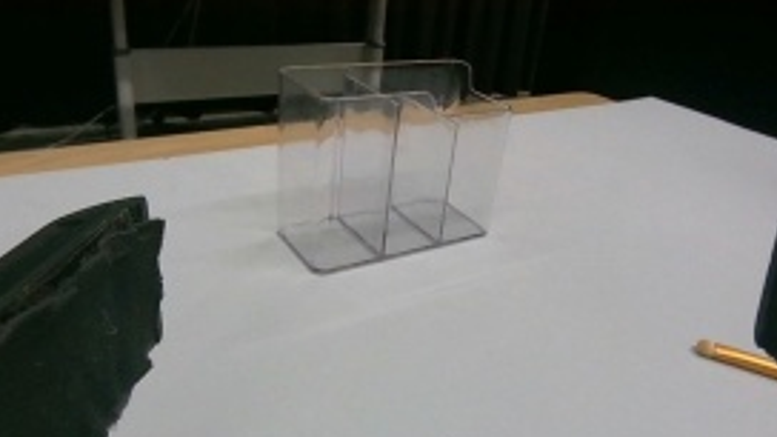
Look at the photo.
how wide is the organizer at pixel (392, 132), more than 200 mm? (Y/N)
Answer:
N.
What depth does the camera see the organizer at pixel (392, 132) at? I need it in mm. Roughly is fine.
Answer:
It's roughly 330 mm from the lens.
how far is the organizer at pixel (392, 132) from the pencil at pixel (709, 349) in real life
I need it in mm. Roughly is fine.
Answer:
Close to 197 mm.
